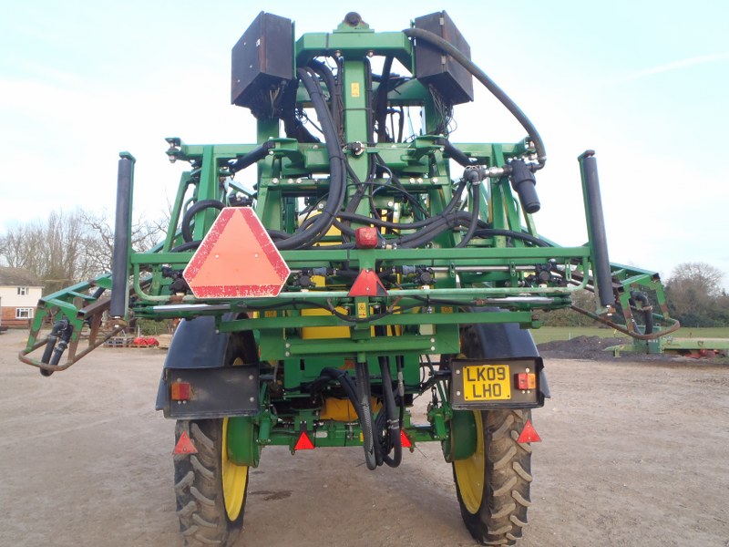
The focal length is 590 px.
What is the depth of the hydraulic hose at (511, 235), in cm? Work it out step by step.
Edge pixels: (474, 232), (547, 242)
True size: about 32.2 cm
Size in pixels = sqrt((547 - 474)^2 + (242 - 232)^2) = 74 px
Distance = focal length * true size / size in pixels = 590 * 32.2 / 74 = 256.7 cm
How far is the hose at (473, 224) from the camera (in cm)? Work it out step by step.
Edge pixels: (475, 168), (466, 245)
True size: about 32.4 cm
Size in pixels = sqrt((475 - 466)^2 + (245 - 168)^2) = 78 px
Distance = focal length * true size / size in pixels = 590 * 32.4 / 78 = 245.1 cm
